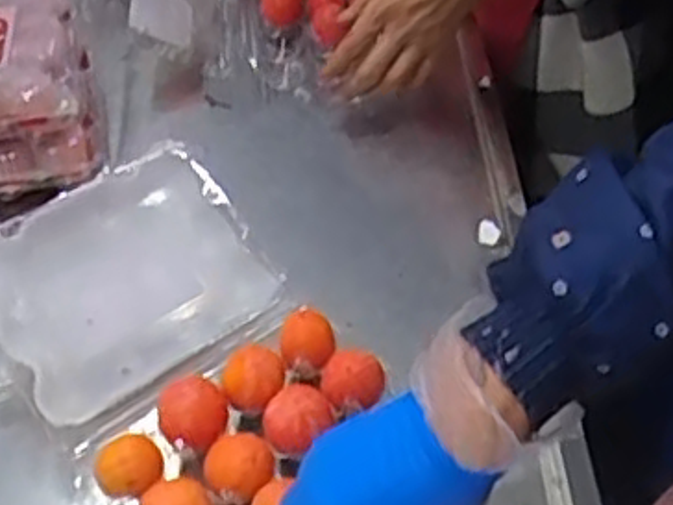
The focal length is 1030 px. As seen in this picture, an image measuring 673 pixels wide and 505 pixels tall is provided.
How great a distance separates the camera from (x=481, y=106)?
2.961ft

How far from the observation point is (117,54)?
0.973 meters

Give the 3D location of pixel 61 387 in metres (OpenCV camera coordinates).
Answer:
(-0.173, 0.085, 0.659)

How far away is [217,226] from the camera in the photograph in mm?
762

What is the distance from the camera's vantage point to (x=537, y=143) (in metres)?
1.017

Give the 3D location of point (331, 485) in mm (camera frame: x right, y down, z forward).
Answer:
(-2, 111, 490)

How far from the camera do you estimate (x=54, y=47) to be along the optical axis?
0.871 meters

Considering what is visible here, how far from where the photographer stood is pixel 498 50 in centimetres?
97.3

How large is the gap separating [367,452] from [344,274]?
292 millimetres

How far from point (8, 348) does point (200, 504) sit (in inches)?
6.57

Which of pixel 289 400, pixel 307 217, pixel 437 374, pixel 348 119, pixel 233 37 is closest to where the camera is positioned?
pixel 437 374

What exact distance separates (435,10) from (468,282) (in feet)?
0.802

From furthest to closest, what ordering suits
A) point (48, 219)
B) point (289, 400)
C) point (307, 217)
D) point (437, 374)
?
point (307, 217) > point (48, 219) > point (289, 400) > point (437, 374)

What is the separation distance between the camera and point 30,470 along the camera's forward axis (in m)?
0.671

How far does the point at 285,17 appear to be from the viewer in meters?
0.996

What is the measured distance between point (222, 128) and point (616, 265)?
1.769 ft

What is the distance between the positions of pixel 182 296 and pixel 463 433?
319 mm

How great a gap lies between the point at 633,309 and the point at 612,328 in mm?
12

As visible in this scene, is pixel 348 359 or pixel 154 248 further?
pixel 154 248

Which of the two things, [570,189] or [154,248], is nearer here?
[570,189]

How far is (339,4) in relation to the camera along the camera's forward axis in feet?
3.245

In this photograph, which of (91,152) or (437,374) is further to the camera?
(91,152)

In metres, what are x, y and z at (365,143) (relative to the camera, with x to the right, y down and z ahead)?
(0.025, -0.096, 0.904)
